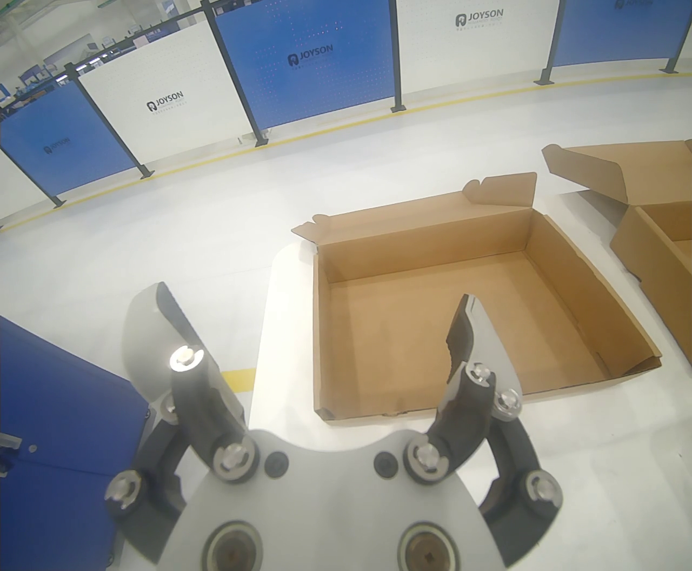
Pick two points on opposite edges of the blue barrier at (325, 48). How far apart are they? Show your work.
Physical size ≈ 143.9 cm
Edge pixels: (236, 71), (390, 32)
Apparent size = √((390 - 236)² + (71 - 32)²) = 159 px
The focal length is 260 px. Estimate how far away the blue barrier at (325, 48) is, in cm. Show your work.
Depth = focal length · physical size / apparent size = 260 · 143.9 / 159 = 235.3 cm
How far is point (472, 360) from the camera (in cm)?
8.4
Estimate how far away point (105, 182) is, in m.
3.037
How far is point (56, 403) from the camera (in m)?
0.713
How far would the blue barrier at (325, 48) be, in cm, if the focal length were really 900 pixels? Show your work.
Depth = focal length · physical size / apparent size = 900 · 143.9 / 159 = 814.5 cm
